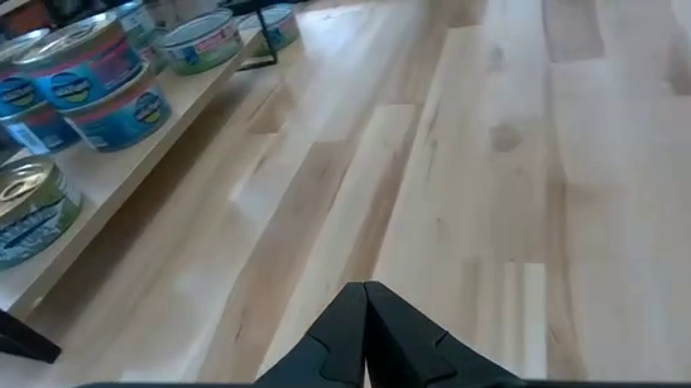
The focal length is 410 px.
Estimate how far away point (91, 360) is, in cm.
25.0
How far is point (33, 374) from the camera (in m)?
0.256
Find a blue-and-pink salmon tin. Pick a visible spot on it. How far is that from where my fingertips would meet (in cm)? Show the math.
Where the fingertips would meet: pixel (367, 303), depth ≈ 11.0 cm
Blue-and-pink salmon tin: pixel (81, 62), depth ≈ 29.8 cm
Ahead = object depth - fingertip depth = 29.8 - 11.0 = 18.8 cm
Right of the fingertips ≈ -19.3 cm
Down from the fingertips ≈ -14.3 cm
Straight-line distance = sqrt(ahead^2 + right^2 + down^2) = sqrt(18.8^2 + (-19.3)^2 + (-14.3)^2) = 30.5 cm
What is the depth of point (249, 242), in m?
0.285
